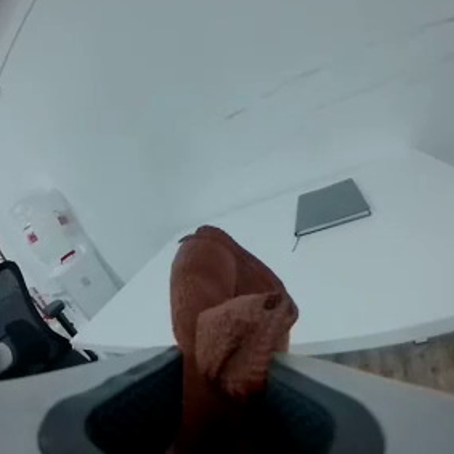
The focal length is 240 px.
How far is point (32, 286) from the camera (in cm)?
226.8
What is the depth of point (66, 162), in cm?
123.6
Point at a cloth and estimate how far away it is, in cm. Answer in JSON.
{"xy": [233, 313], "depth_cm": 9.1}
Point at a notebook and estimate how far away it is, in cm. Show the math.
Position in the image: (334, 206)
Edge pixels: (296, 215), (361, 196)
Size in the image = √((361 − 296)² + (215 − 196)²) = 68 px
Physical size ≈ 15.0 cm
Distance = focal length × physical size / size in the image = 240 × 15.0 / 68 = 52.9 cm
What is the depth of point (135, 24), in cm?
74.5
